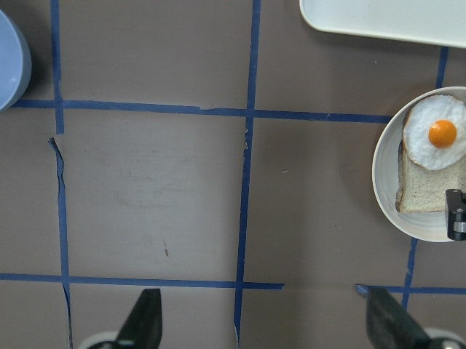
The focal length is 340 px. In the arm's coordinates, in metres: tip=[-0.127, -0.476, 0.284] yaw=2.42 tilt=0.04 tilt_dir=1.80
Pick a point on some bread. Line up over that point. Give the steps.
Bread: pixel (423, 187)
Where the gripper would land: (238, 188)
Offset right in the image ~ 0.240 m
Offset up in the image ~ 0.000 m
Image right, in the arm's axes = (cos(yaw), sin(yaw)) = (cos(2.42), sin(2.42)) = (-0.751, 0.661)
Image up, in the arm's axes = (-sin(yaw), cos(yaw)) = (-0.661, -0.751)
Move = offset right * image right + offset up * image up = 0.240 * (-0.751, 0.661) + 0.000 * (-0.661, -0.751) = (-0.180, 0.159) m
Target = tip + move = (-0.127, -0.476) + (-0.180, 0.159) = (-0.307, -0.317) m
Length of the move = sqrt((-0.180)**2 + 0.159**2) = 0.240 m
Lined up before moving (within 0.02 m)? 0.240 >= 0.02, so no
